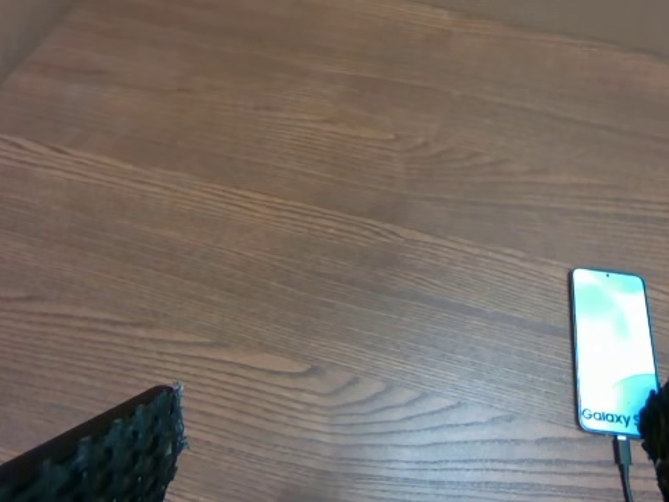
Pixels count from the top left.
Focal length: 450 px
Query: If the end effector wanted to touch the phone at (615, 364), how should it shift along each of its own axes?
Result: right 7.8in, down 8.1in and forward 10.2in
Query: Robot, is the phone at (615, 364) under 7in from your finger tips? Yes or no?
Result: no
